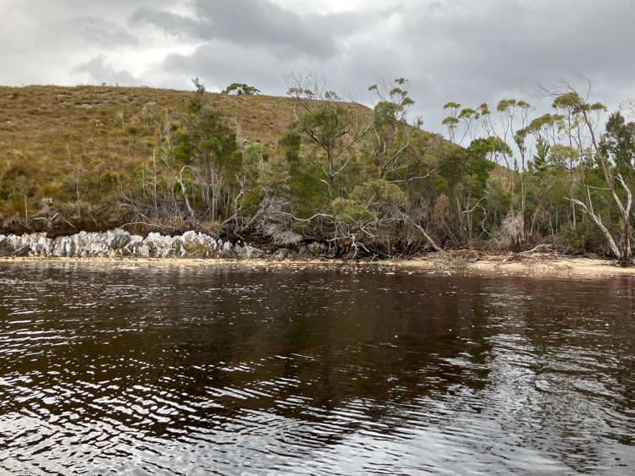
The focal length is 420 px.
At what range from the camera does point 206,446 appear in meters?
5.36

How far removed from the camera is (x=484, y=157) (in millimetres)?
45469

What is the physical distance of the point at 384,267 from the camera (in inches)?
1291

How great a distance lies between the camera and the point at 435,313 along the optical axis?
14594 mm

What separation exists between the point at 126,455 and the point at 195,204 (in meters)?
39.1

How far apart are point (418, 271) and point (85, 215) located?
30.7 m

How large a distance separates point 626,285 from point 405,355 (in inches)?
736

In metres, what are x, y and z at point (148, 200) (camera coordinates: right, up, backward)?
(-16.64, 3.67, -41.62)

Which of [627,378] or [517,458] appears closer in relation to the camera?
[517,458]

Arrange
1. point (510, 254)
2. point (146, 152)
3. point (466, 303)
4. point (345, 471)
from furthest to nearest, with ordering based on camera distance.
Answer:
point (146, 152)
point (510, 254)
point (466, 303)
point (345, 471)

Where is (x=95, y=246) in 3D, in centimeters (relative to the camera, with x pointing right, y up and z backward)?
(-1963, -75, -3731)

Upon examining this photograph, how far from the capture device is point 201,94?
4022 cm

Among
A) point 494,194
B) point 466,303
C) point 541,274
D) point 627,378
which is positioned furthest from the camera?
point 494,194

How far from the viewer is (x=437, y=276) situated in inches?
1051

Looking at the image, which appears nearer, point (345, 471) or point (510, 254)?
point (345, 471)

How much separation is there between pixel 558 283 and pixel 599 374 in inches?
648

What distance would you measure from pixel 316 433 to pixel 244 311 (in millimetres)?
9366

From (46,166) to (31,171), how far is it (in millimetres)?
1565

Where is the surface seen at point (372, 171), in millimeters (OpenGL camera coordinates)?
(5244, 6422, -40562)

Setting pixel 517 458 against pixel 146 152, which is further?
pixel 146 152

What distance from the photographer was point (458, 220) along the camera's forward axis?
45.1 metres

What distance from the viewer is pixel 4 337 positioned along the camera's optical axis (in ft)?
34.8

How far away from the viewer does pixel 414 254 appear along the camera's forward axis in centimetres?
3988
